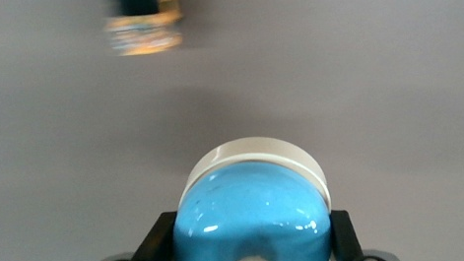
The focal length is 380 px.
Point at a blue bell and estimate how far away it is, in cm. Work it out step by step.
Pixel: (251, 234)
Endpoints: (174, 227), (330, 227)
Span in pixels = 330 - 174 = 156 px
True span ≈ 5.5 cm
Distance = focal length × true span / span in pixels = 380 × 5.5 / 156 = 13.4 cm
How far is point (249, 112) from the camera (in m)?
0.27
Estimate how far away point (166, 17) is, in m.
0.23
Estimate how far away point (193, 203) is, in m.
0.13
